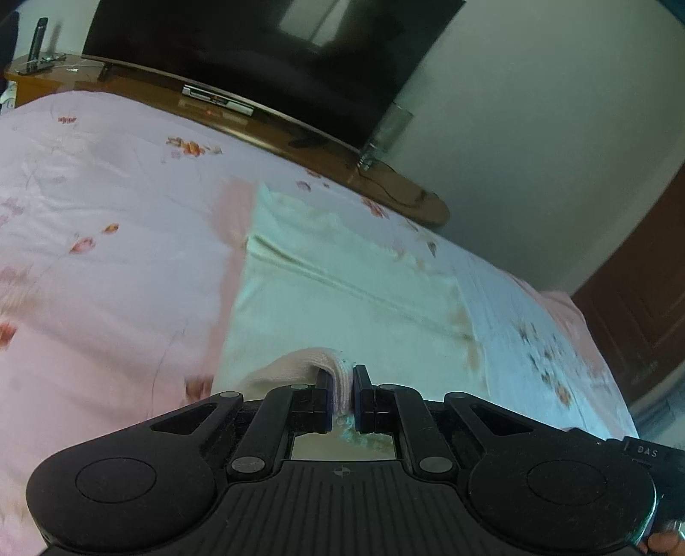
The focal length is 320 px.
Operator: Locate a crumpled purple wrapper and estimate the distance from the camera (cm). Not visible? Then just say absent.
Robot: absent
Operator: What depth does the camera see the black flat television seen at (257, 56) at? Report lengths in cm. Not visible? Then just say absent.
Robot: 76.9
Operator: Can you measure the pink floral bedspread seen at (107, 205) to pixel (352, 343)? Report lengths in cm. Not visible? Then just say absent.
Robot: 32.7
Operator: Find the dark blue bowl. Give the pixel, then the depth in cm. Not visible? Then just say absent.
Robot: absent
